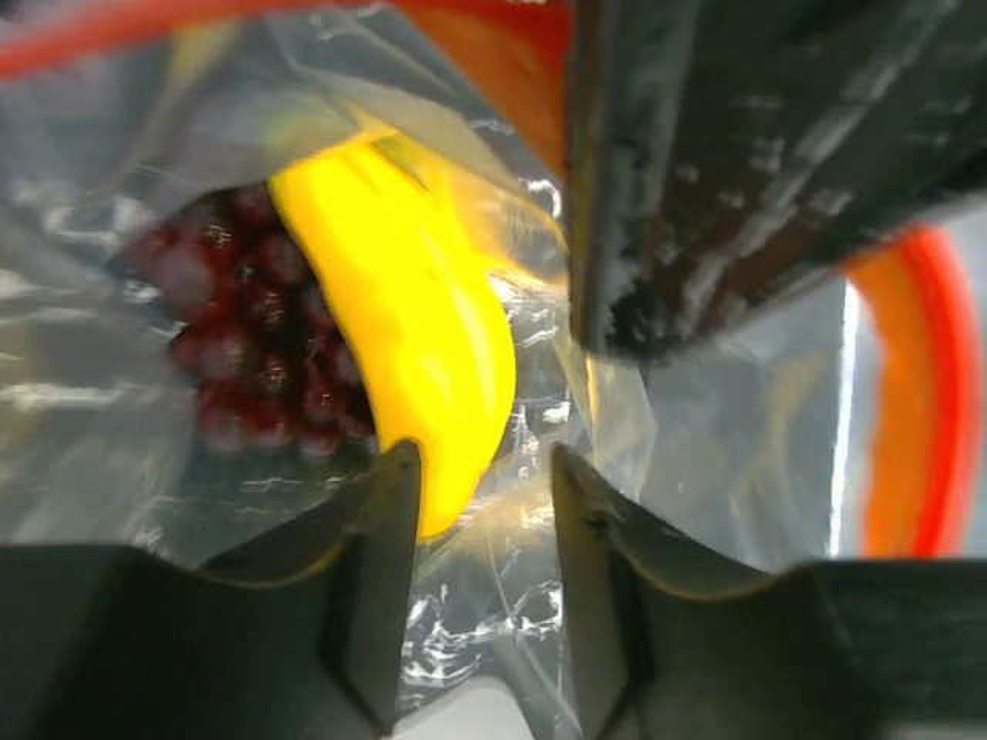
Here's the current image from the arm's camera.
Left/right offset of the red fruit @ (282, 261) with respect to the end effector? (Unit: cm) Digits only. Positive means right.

-7.1

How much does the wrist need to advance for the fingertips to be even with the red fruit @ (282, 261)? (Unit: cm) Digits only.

8.0

